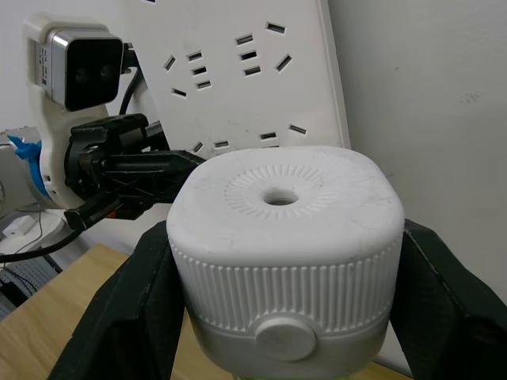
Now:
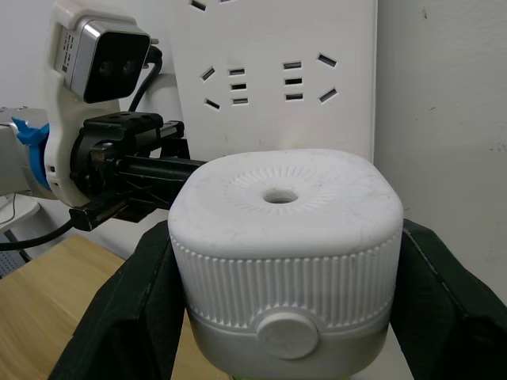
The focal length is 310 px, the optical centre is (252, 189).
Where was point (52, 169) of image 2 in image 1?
[48, 178]
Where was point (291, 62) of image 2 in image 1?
[242, 37]
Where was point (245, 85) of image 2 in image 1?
[205, 68]
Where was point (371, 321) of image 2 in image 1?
on the gripper
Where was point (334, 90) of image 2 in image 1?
[289, 57]
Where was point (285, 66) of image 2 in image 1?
[238, 41]
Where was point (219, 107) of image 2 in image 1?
[185, 94]
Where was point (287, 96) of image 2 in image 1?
[246, 72]
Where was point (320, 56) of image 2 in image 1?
[269, 25]
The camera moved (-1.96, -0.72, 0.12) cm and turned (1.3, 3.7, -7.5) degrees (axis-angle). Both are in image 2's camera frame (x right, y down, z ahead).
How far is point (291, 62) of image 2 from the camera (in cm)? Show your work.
Match in image 1: (242, 37)
Lens distortion: small
Corrected for the turn = (242, 37) rotated by (-1.3, -3.7, 7.5) degrees = (242, 44)
Disparity in x = 242 − 291 = -49 px
Pixels from centre = 242 − 252 = -10 px
Depth = (focal length × move right − pixels from centre × move ahead) / disparity = (310 × (-1.96) − (-10) × 0.12) / (-49) = (-607.6 − (-1.2)) / (-49) = -606.4 / (-49) = 12.4 cm
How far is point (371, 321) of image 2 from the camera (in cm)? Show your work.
Match in image 1: it moves with the camera, so can't triangulate
Depth ≈ 7.0 cm
